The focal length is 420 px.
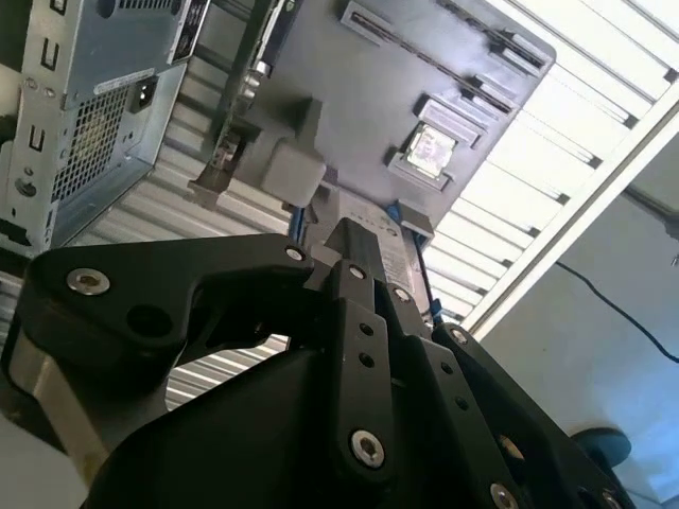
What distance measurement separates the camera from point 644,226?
114.3 centimetres

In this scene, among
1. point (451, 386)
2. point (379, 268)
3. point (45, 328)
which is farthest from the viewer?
point (379, 268)

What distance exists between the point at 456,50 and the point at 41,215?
0.940 feet

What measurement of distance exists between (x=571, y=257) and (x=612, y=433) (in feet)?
3.650

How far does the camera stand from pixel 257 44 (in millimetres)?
241

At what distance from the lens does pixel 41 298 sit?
0.209 ft

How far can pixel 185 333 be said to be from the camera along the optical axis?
71mm

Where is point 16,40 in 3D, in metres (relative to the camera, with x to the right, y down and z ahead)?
(-0.151, -0.100, 0.195)

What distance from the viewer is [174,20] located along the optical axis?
24.6 centimetres

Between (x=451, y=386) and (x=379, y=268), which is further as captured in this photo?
(x=379, y=268)

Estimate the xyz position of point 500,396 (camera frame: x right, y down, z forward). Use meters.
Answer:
(0.038, 0.034, 0.098)

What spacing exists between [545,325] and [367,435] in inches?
63.02

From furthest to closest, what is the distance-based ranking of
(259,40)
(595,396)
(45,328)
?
(595,396) → (259,40) → (45,328)

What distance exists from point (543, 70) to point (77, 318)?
0.329 meters

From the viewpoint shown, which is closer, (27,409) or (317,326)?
(27,409)

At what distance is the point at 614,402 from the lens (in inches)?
67.04

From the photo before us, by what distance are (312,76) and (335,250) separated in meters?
0.222

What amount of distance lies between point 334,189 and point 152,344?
0.275 m

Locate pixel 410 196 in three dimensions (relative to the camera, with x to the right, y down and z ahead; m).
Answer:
(0.063, -0.050, 0.370)

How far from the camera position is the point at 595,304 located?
1.427 m

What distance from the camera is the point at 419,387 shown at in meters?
0.087

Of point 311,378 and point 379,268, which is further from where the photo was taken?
point 379,268

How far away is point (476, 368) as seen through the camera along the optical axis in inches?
4.14
